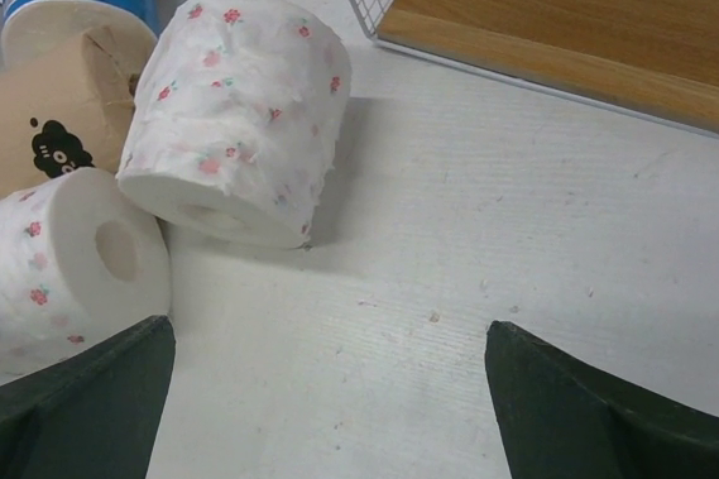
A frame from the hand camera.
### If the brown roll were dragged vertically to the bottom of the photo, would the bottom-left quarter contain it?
Yes

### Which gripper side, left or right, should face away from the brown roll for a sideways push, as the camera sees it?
Right

